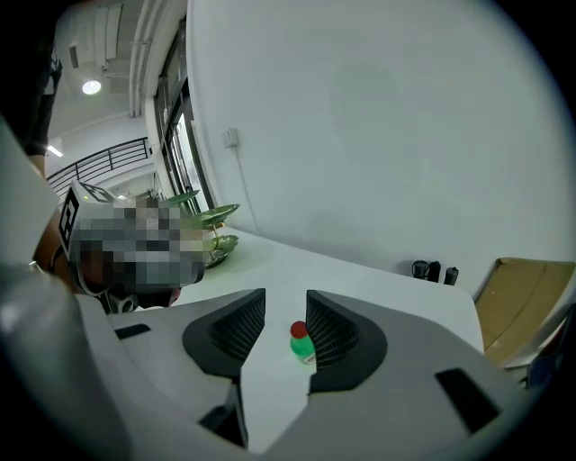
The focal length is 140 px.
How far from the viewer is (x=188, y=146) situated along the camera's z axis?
1658 millimetres

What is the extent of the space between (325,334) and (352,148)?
429mm

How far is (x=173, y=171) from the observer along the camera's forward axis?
2.538 meters

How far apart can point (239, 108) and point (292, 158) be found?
0.385m

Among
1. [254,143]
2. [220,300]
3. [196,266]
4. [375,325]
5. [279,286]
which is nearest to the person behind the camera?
[375,325]

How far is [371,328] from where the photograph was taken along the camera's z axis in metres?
0.050

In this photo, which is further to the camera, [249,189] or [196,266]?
[249,189]

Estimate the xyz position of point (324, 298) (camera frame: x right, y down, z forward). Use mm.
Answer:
(27, 51, 86)

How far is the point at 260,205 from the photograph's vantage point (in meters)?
0.683

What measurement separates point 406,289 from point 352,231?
0.268 meters

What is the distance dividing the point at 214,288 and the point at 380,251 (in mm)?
535

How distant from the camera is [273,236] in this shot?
723mm

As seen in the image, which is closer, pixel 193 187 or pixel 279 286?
pixel 279 286

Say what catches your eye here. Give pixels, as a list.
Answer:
- red cap (299,329)

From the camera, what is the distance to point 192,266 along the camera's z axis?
0.100m

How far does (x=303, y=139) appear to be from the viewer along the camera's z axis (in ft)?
1.346

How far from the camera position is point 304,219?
0.552m

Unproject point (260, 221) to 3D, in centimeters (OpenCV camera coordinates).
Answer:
(-13.6, -2.4, 73.9)
